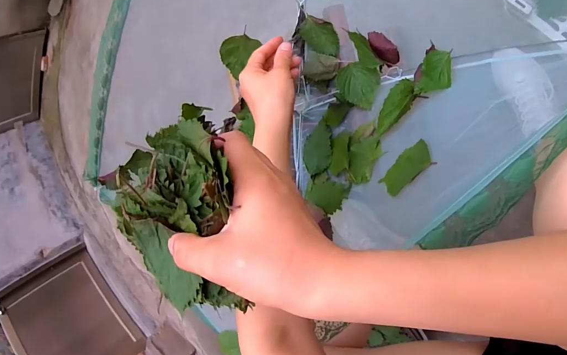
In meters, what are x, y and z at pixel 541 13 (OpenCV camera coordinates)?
(0.333, -0.247, 0.324)

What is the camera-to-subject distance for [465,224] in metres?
0.219

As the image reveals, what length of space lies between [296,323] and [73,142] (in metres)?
2.448

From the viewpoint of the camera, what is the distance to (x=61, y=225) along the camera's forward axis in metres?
2.119

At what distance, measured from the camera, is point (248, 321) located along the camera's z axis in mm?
310

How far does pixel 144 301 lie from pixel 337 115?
6.730 feet

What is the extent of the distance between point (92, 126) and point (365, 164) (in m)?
0.488

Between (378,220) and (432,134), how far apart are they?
10.0 cm

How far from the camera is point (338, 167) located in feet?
1.520

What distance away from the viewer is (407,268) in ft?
0.493

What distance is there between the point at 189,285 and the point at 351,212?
0.226m

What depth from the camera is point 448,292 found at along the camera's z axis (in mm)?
138

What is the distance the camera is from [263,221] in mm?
179

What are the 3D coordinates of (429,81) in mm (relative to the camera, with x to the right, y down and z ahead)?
(152, -107, 329)

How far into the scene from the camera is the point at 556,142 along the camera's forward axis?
0.157m

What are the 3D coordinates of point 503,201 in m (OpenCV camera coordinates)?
(0.150, 0.014, 0.195)

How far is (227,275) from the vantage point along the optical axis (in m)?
0.173
